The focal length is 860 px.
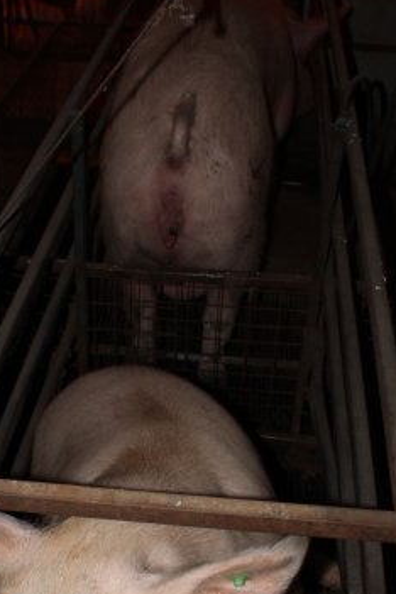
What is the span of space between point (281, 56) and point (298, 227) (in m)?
1.63

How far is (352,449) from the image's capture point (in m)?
2.27

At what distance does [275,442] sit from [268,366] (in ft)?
1.27

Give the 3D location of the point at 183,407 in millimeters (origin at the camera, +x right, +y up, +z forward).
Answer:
(-45, -341, 2637)

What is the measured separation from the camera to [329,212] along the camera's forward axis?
10.8 ft

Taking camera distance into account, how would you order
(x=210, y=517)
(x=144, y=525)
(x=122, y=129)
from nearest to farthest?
(x=210, y=517)
(x=144, y=525)
(x=122, y=129)

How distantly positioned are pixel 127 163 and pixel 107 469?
200 cm

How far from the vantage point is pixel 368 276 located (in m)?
2.06

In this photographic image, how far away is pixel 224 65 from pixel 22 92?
338 centimetres

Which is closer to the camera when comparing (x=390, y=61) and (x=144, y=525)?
(x=144, y=525)

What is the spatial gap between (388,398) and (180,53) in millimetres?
3077

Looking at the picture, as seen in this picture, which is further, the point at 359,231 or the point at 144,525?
the point at 359,231

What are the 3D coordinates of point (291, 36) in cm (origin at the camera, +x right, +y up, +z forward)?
(58, 162, 555)

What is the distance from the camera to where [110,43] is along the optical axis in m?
3.61

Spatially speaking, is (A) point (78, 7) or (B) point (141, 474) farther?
(A) point (78, 7)

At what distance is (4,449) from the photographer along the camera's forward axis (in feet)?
8.71

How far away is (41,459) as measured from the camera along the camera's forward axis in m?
2.77

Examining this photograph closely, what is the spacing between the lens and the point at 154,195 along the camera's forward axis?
12.7 feet

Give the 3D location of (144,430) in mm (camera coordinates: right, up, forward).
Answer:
(-153, -384, 2431)

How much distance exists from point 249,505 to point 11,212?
1.15 m

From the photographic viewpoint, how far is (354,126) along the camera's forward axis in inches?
111

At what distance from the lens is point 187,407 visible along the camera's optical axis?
2643mm

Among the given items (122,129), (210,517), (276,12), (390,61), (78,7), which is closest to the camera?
(210,517)
